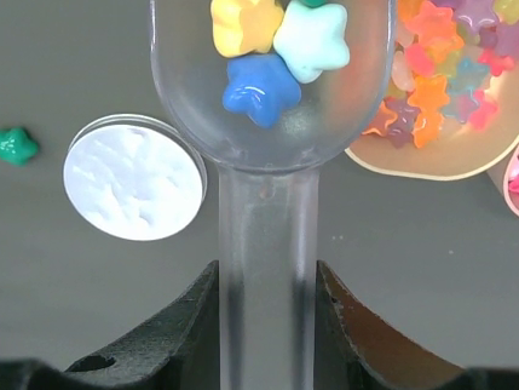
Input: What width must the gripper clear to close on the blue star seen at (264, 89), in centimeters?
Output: Around 1.6 centimeters, I'd say.
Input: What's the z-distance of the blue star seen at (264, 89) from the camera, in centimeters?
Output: 10.3 centimeters or so.
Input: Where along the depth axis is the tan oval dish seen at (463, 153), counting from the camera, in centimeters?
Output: Somewhere near 26.7 centimeters.
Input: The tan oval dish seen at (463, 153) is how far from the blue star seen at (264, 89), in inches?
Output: Around 7.7 inches, point to point.
